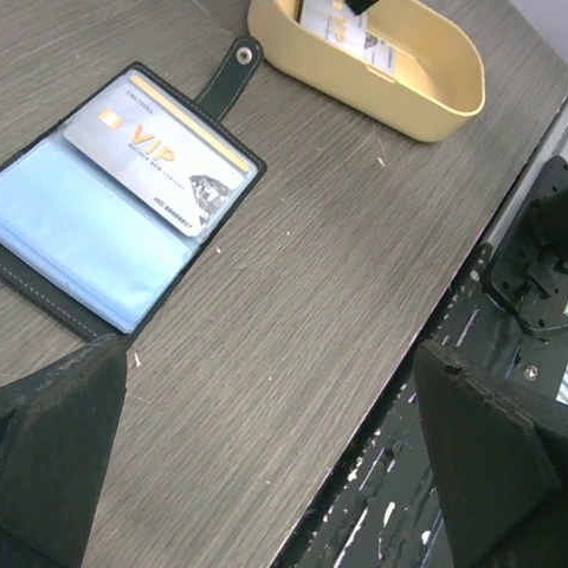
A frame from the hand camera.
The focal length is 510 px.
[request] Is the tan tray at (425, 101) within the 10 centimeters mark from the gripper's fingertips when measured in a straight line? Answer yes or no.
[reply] no
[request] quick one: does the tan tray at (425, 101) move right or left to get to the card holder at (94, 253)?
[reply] left
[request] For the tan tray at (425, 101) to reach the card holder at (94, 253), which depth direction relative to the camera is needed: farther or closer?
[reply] closer
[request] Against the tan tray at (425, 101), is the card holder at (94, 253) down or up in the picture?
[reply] down
